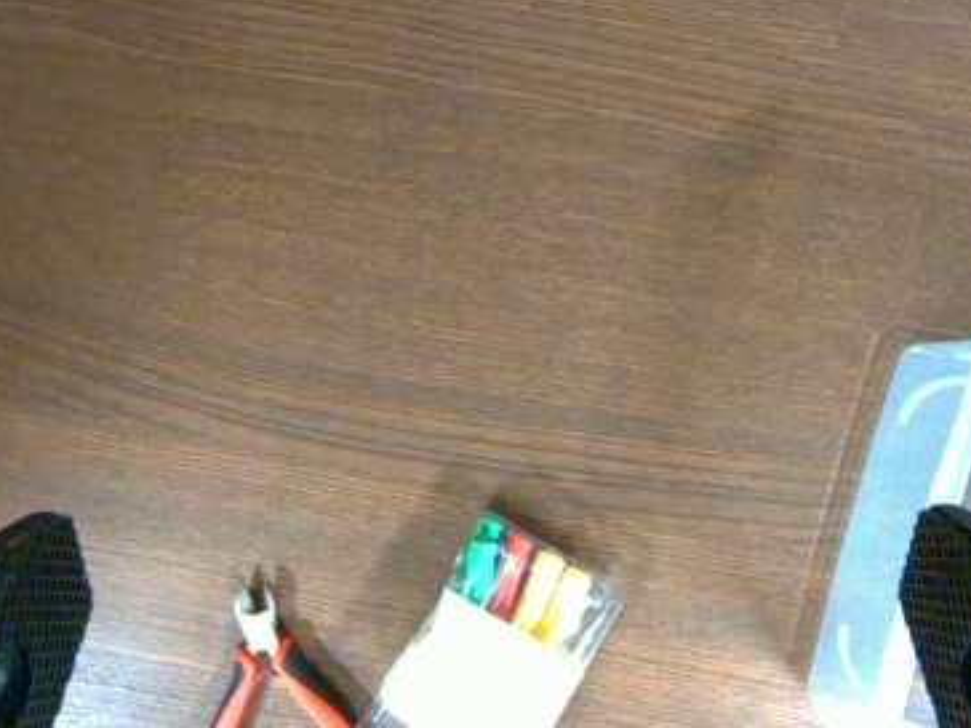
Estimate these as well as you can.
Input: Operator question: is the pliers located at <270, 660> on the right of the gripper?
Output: no
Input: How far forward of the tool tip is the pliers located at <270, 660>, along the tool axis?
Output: I'd say 7.4 inches.
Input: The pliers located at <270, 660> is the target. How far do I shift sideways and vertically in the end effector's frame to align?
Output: Move 3.9 inches left and 10.0 inches down.
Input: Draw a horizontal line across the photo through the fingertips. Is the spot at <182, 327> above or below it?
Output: The spot at <182, 327> appears above the fingertips in the photo.
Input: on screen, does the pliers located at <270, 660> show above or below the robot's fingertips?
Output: The pliers located at <270, 660> appears below the robot's fingertips in the photo.
